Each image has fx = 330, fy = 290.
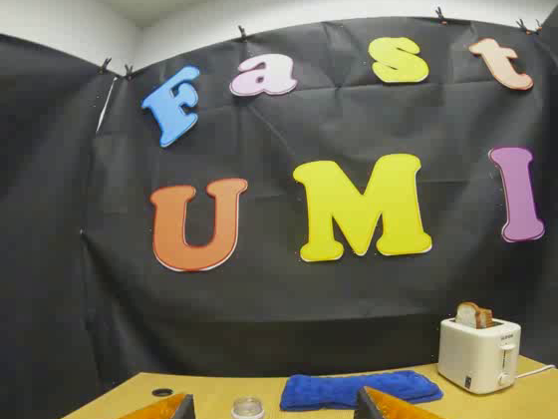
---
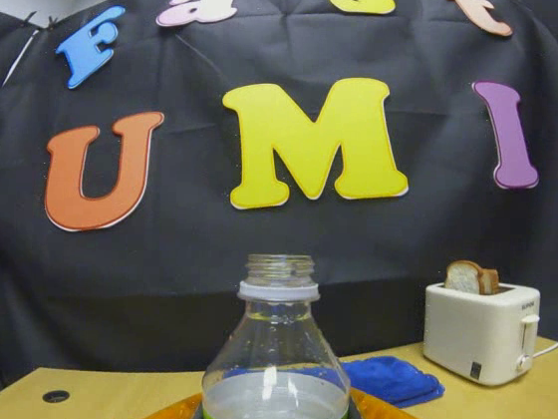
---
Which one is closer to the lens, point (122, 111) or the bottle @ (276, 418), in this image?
In the depth comparison of point (122, 111) and the bottle @ (276, 418), the closer one is the bottle @ (276, 418).
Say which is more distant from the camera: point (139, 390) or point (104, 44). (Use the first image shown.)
Of point (139, 390) and point (104, 44), the more remote from the camera is point (104, 44).
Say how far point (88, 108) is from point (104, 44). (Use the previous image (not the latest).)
The distance from point (88, 108) to point (104, 44) is 17.9 in.
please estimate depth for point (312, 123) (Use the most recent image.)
Point (312, 123) sits 23.2 in from the camera.
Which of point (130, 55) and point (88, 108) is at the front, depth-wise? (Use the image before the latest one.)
When point (130, 55) and point (88, 108) are compared by distance to the camera, the closer is point (88, 108).
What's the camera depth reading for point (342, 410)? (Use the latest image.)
The z-distance from the camera to point (342, 410) is 3.7 in.
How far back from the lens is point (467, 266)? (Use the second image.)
Point (467, 266) lies at roughly 17.6 in from the camera.
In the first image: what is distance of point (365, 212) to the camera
The distance between the lens and point (365, 212) is 30.4 in.
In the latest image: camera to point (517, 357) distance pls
From the lens, point (517, 357) is about 12.4 in away.
